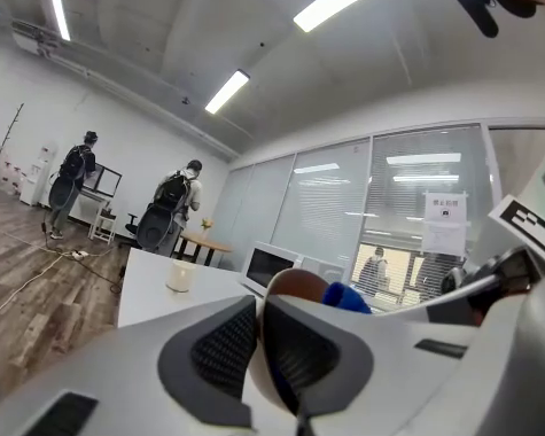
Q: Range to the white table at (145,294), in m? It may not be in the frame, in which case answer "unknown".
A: The picture puts the white table at (145,294) at a depth of 0.40 m.
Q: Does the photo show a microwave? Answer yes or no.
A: yes
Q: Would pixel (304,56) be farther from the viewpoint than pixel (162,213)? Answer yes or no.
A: yes
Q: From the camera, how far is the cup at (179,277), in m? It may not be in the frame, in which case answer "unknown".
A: The cup at (179,277) has a depth from the camera of 0.51 m.
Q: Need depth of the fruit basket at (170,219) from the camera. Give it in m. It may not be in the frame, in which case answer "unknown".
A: unknown
